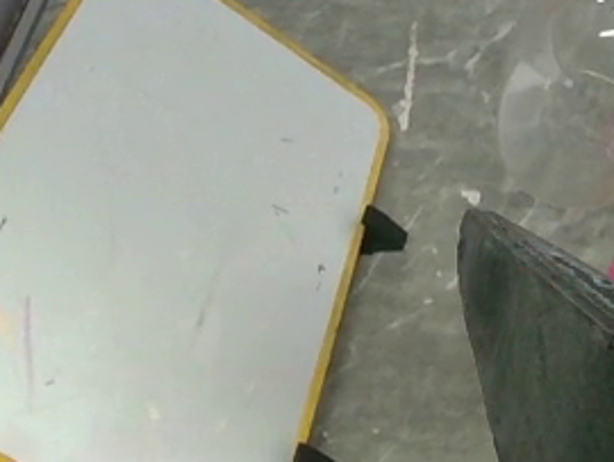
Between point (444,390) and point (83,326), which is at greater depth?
point (444,390)
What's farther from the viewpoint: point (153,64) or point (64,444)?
point (153,64)
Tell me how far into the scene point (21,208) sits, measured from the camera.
around 16.1in
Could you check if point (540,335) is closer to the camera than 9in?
yes
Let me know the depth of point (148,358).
around 16.6in
